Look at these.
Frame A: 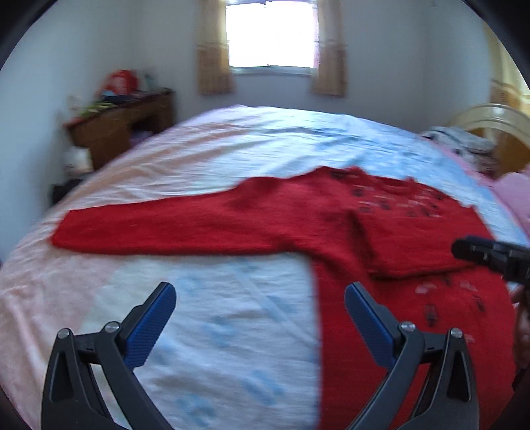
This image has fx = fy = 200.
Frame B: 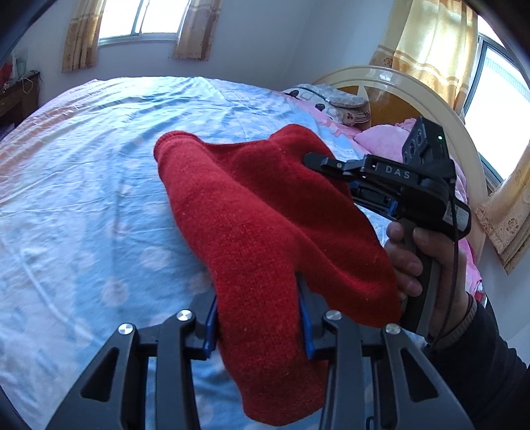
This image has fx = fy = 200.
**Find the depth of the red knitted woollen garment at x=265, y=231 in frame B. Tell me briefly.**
Estimated at 10.0cm.

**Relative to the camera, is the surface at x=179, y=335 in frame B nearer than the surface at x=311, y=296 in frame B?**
yes

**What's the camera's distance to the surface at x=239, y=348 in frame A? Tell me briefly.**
That's 12.6cm.

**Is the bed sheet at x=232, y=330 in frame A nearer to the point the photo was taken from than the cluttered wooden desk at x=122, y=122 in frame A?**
yes

